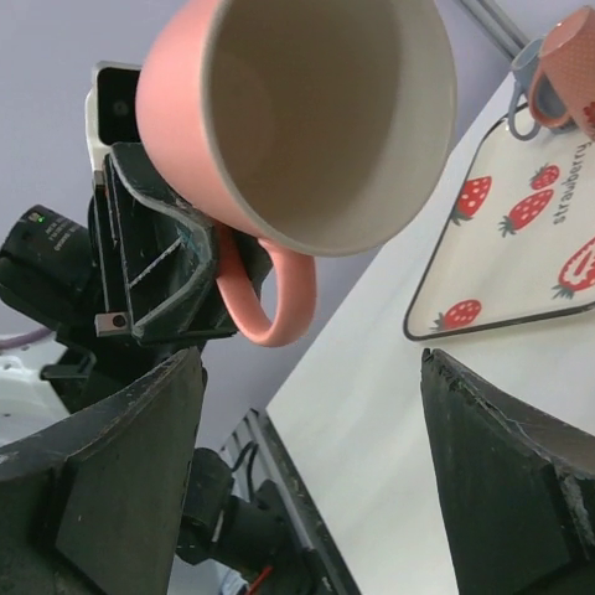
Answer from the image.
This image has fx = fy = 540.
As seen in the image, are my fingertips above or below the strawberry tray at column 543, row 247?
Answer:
In the image, the fingertips are below the strawberry tray at column 543, row 247.
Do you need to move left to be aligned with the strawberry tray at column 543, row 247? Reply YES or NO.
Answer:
NO.
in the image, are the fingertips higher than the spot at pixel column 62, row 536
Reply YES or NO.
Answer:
YES.
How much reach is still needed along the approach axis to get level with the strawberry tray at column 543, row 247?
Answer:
Depth-wise, along the approach, the strawberry tray at column 543, row 247 lies in front of the fingers by 26.4 cm.
